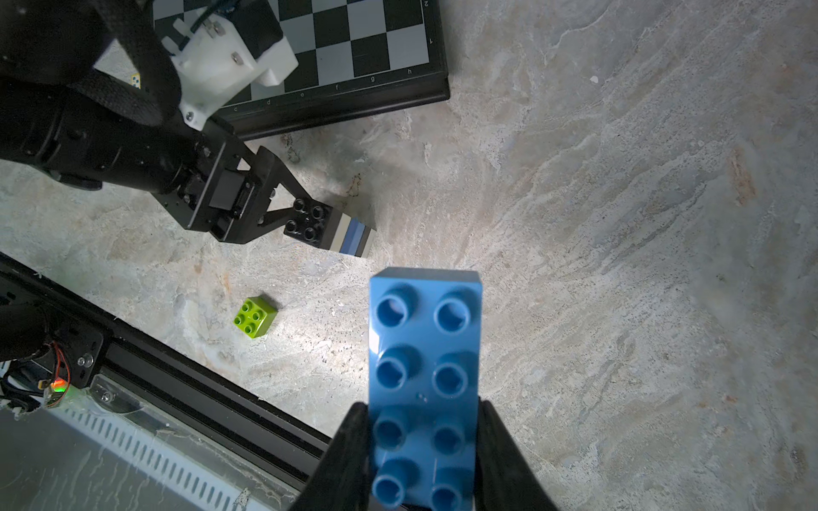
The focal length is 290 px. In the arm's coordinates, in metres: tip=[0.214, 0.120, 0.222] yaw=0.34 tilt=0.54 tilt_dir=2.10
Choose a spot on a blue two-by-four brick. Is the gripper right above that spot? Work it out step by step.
Blue two-by-four brick: at (425, 354)
Spot straight below the gripper: (418, 416)
Gap right in the image ≈ 0.005 m
Gap up in the image ≈ 0.025 m
Image right, in the arm's axes = (cos(yaw), sin(yaw)) = (cos(0.34), sin(0.34)) = (0.943, 0.333)
Image up, in the arm's axes = (-sin(yaw), cos(yaw)) = (-0.333, 0.943)
Move = gap right × image right + gap up × image up = 0.005 × (0.943, 0.333) + 0.025 × (-0.333, 0.943) = (-0.004, 0.025) m
Goal = tip + move = (0.214, 0.120) + (-0.004, 0.025) = (0.210, 0.145) m
Length of the move = √((-0.004)² + 0.025²) = 0.025 m
Lined up (within 0.02 m)? 0.025 ≥ 0.02, so no
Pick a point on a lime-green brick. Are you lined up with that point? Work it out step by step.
Lime-green brick: at (256, 317)
Spot straight below the gripper: (418, 416)
Gap right in the image ≈ -0.206 m
Gap up in the image ≈ -0.004 m
Image right, in the arm's axes = (cos(yaw), sin(yaw)) = (cos(0.34), sin(0.34)) = (0.943, 0.333)
Image up, in the arm's axes = (-sin(yaw), cos(yaw)) = (-0.333, 0.943)
Move = gap right × image right + gap up × image up = -0.206 × (0.943, 0.333) + (-0.004) × (-0.333, 0.943) = (-0.193, -0.072) m
Goal = tip + move = (0.214, 0.120) + (-0.193, -0.072) = (0.021, 0.048) m
Length of the move = √((-0.193)² + (-0.072)²) = 0.206 m
Lined up (within 0.02 m)? 0.206 ≥ 0.02, so no
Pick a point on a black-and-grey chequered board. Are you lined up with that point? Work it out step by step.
Black-and-grey chequered board: at (354, 39)
Spot straight below the gripper: (418, 416)
Gap right in the image ≈ -0.090 m
Gap up in the image ≈ 0.273 m
Image right, in the arm's axes = (cos(yaw), sin(yaw)) = (cos(0.34), sin(0.34)) = (0.943, 0.333)
Image up, in the arm's axes = (-sin(yaw), cos(yaw)) = (-0.333, 0.943)
Move = gap right × image right + gap up × image up = -0.090 × (0.943, 0.333) + 0.273 × (-0.333, 0.943) = (-0.176, 0.227) m
Goal = tip + move = (0.214, 0.120) + (-0.176, 0.227) = (0.038, 0.347) m
Length of the move = √((-0.176)² + 0.227²) = 0.287 m
Lined up (within 0.02 m)? 0.287 ≥ 0.02, so no
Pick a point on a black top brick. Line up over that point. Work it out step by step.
Black top brick: at (310, 218)
Spot straight below the gripper: (418, 416)
Gap right in the image ≈ -0.122 m
Gap up in the image ≈ 0.092 m
Image right, in the arm's axes = (cos(yaw), sin(yaw)) = (cos(0.34), sin(0.34)) = (0.943, 0.333)
Image up, in the arm's axes = (-sin(yaw), cos(yaw)) = (-0.333, 0.943)
Move = gap right × image right + gap up × image up = -0.122 × (0.943, 0.333) + 0.092 × (-0.333, 0.943) = (-0.146, 0.046) m
Goal = tip + move = (0.214, 0.120) + (-0.146, 0.046) = (0.068, 0.166) m
Length of the move = √((-0.146)² + 0.046²) = 0.153 m
Lined up before the move (within 0.02 m)? 0.153 ≥ 0.02, so no
